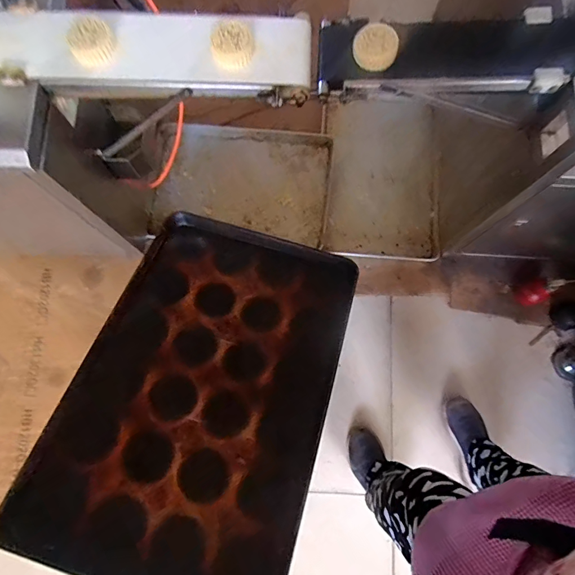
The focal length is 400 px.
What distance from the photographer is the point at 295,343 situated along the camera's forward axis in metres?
0.726

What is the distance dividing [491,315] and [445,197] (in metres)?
0.414

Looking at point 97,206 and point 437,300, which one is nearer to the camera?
point 97,206

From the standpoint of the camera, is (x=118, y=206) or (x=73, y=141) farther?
(x=118, y=206)

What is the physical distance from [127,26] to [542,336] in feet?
4.514

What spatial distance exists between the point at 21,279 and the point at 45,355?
0.262 metres

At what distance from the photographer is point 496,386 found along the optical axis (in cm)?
122.8

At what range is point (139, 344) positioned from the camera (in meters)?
0.706

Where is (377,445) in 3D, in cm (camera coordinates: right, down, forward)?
(26.5, 46.2, 116.2)

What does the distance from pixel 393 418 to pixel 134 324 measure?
0.848 meters

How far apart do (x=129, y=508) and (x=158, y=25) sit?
0.824 m

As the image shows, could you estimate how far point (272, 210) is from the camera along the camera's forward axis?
130.3 cm

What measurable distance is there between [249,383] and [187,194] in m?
0.862

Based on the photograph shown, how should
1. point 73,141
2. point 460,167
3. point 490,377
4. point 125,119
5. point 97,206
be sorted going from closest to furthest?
point 73,141 < point 97,206 < point 125,119 < point 460,167 < point 490,377

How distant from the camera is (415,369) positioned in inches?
49.50

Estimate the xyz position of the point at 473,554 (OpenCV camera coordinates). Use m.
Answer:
(0.239, 0.344, 0.510)

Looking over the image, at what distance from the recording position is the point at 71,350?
1.253 meters

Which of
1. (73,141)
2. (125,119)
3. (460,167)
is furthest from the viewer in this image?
(460,167)

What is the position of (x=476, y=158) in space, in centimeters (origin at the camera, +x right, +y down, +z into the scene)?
(50.2, -34.4, 105.3)

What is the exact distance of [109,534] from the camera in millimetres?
577

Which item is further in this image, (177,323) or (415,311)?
(415,311)

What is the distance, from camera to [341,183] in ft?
4.298

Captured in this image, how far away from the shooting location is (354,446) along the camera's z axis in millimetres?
1147
